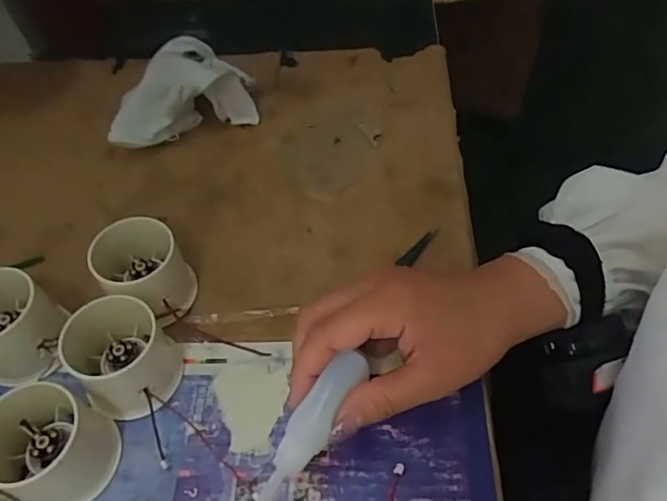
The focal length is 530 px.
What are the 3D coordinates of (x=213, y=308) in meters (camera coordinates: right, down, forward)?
(-0.079, 0.038, 0.348)

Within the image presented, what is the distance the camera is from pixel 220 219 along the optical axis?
0.389 metres

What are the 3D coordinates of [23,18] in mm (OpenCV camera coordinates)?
(-303, -227, 520)

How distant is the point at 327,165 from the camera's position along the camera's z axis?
1.376 ft

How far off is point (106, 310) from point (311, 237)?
143 millimetres

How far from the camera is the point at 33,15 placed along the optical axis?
20.43 inches

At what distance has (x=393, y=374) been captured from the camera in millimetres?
268

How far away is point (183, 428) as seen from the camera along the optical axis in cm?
30.5

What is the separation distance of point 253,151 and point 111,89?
0.160 m

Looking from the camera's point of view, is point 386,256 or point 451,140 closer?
point 386,256

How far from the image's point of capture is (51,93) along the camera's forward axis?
0.488 metres

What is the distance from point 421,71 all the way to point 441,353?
0.979 ft

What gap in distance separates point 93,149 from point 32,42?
184 mm

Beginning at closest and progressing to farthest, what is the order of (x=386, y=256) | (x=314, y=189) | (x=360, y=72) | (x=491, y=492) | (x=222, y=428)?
(x=491, y=492) < (x=222, y=428) < (x=386, y=256) < (x=314, y=189) < (x=360, y=72)

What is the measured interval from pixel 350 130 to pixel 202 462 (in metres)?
0.273

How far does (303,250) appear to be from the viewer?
1.222 ft

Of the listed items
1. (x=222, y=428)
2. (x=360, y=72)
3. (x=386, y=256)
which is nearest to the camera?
(x=222, y=428)

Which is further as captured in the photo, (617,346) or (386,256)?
(386,256)

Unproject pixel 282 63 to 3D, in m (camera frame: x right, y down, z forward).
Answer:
(-0.047, -0.176, 0.499)

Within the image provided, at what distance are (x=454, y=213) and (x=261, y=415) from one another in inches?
7.63

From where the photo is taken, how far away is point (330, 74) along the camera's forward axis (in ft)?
1.560

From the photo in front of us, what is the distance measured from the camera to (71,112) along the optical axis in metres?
0.475

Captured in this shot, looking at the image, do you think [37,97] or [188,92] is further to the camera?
[37,97]
